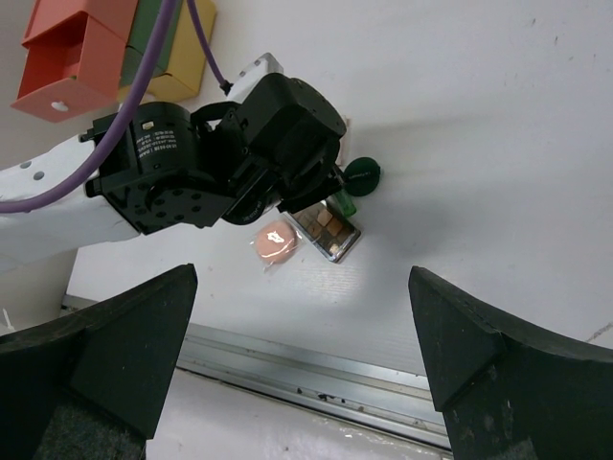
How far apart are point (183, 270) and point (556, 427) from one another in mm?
118

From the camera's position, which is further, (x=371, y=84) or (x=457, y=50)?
(x=371, y=84)

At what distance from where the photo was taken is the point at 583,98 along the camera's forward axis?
37.3cm

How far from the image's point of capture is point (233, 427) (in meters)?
0.472

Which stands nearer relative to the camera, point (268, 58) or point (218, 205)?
point (218, 205)

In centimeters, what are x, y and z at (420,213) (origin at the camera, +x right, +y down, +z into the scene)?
(12.0, -1.6, 42.8)

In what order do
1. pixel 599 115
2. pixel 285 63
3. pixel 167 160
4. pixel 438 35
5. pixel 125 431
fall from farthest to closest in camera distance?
pixel 285 63, pixel 438 35, pixel 599 115, pixel 167 160, pixel 125 431

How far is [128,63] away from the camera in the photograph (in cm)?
61.8

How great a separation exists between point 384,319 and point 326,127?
24.4cm

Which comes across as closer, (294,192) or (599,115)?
(294,192)

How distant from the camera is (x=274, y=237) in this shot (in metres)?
0.515

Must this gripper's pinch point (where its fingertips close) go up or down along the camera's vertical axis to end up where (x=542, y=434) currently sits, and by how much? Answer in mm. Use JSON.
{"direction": "down", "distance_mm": 17}

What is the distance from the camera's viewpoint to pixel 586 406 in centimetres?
5.5

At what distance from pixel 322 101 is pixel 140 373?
0.221 meters

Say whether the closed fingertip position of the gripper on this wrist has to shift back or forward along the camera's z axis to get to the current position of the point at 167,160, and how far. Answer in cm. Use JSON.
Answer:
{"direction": "forward", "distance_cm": 7.4}

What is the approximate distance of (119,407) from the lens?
93 millimetres

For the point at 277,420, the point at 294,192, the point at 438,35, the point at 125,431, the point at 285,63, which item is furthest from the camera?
the point at 285,63

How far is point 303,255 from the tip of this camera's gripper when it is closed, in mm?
344

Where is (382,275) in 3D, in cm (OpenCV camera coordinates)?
(7.7, 5.5, 43.2)

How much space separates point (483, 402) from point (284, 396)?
422 millimetres

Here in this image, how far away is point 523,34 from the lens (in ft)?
1.381

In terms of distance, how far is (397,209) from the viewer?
0.443 meters

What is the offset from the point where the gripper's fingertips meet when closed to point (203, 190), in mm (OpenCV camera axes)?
(-66, -43, 93)

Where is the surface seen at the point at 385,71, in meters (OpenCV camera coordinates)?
(0.094, -0.209, 0.501)

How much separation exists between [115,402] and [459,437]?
88 millimetres

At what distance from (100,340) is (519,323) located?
98mm

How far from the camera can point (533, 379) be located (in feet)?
0.211
